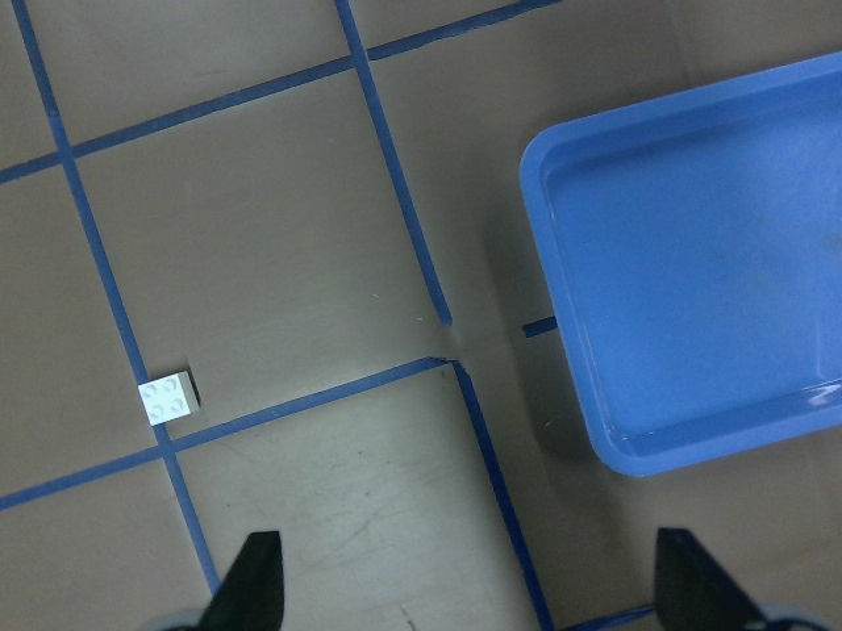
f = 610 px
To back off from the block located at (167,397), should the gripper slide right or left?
right

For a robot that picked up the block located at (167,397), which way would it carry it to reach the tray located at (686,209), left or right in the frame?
right

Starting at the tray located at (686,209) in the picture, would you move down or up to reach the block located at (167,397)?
down

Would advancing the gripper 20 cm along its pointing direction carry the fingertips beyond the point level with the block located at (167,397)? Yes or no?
no

